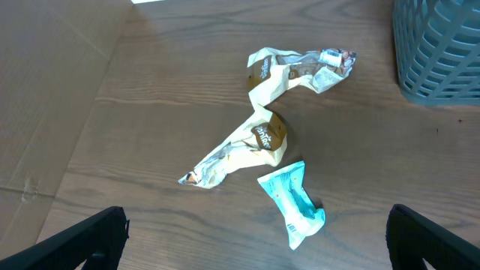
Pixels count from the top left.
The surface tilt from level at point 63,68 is 87 deg.
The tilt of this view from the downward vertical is 26 deg.
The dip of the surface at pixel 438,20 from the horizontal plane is 83 deg.
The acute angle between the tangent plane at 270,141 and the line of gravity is 77 deg.
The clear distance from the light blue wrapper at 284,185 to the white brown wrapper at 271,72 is 0.130 m.
